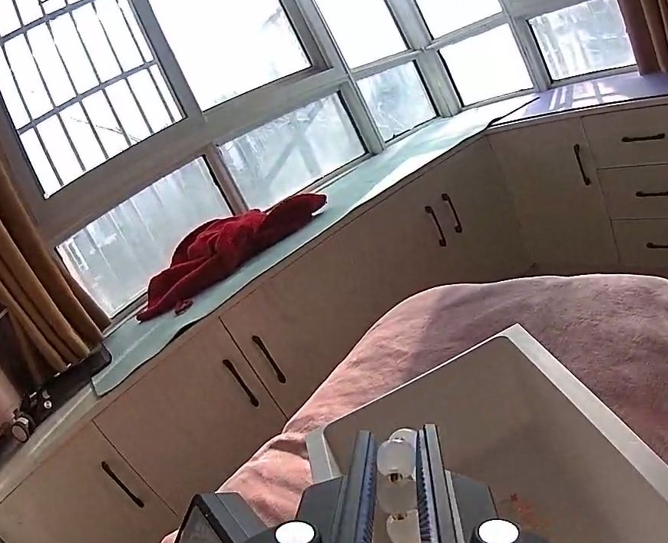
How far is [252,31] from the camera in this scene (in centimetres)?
175.4

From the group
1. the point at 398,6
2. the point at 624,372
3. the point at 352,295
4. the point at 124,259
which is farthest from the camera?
the point at 398,6

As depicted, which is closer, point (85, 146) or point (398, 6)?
point (85, 146)

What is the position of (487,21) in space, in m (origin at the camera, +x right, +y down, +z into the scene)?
(0.638, -1.133, 1.817)

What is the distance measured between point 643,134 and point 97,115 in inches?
76.80

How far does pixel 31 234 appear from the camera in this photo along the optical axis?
1151 millimetres

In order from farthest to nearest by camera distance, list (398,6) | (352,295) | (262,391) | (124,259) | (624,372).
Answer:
(398,6), (124,259), (352,295), (262,391), (624,372)

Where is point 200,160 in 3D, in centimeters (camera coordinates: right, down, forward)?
(-49.2, -40.8, 164.3)

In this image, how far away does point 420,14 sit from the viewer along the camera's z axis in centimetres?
207.8

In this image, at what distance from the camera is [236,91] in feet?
5.662

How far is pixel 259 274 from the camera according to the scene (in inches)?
41.49

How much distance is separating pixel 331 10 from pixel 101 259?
142.8 cm

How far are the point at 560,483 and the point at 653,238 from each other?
121.9 cm

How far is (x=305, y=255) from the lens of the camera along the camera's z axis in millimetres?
1105

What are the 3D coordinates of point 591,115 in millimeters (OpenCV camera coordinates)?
(711, -466, 1150)

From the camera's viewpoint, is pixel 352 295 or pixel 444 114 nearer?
pixel 352 295

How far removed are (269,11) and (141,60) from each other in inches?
23.06

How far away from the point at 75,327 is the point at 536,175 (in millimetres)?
1479

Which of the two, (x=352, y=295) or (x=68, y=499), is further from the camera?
(x=352, y=295)

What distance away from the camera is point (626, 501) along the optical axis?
8.03 inches

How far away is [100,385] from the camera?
933 millimetres

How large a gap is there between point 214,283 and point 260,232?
18.6 centimetres

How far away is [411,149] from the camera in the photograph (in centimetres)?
167.7
